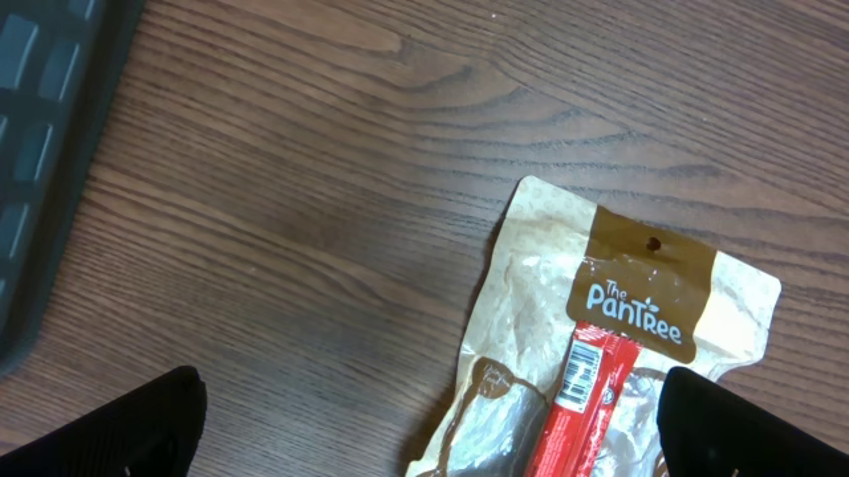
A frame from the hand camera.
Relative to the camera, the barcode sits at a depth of 8.3 in.
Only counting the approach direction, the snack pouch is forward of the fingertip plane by 4.7 in.
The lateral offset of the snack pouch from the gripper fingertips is 3.6 in right.
